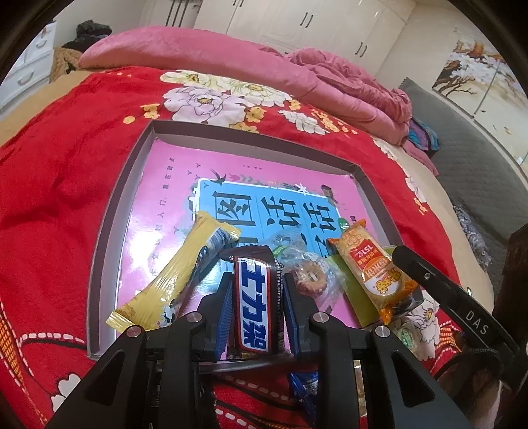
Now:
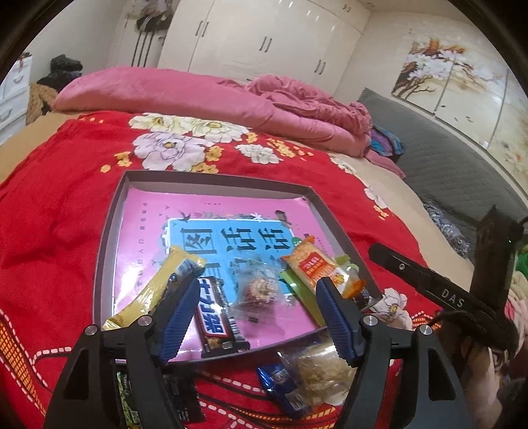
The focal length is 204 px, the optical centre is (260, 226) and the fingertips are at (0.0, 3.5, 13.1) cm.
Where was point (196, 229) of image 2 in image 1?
[232, 194]
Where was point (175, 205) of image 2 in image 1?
[208, 164]
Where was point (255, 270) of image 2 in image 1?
[299, 250]
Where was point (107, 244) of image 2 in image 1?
[119, 203]
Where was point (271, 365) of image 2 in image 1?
[308, 372]
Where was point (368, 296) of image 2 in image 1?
[411, 297]
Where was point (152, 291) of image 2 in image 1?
[177, 271]
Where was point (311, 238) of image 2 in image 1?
[363, 222]
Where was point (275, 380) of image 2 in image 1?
[309, 389]
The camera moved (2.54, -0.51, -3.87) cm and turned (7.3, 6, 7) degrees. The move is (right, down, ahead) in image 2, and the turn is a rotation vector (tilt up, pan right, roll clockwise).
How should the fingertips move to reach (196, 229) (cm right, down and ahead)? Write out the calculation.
Same point in image 1: (232, 194)
Lens distortion: too large to triangulate
Estimated depth ≈ 23.4 cm
Right of the camera ≈ -7.5 cm
Down from the camera ≈ 0.3 cm
Offset = (right, down, depth) - fingertips = (-7.5, 0.3, 23.4) - (0.0, 3.5, 13.1) = (-7.5, -3.2, 10.3) cm
Would closing now pinch that exact spot? no
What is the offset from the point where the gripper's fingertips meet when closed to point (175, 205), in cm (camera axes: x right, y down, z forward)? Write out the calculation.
Same point in image 1: (208, 164)
Lens distortion: small
With the camera's turn undone = (208, 164) rotated by (-7.3, -6, -7) degrees = (181, 198)
Parallax in y = 198 - 205 = -7 px, too small to triangulate
Estimated depth ≈ 24.6 cm
Right of the camera ≈ -10.9 cm
Down from the camera ≈ -2.7 cm
Offset = (right, down, depth) - fingertips = (-10.9, -2.7, 24.6) - (0.0, 3.5, 13.1) = (-10.9, -6.2, 11.5) cm
Would closing now pinch that exact spot? no
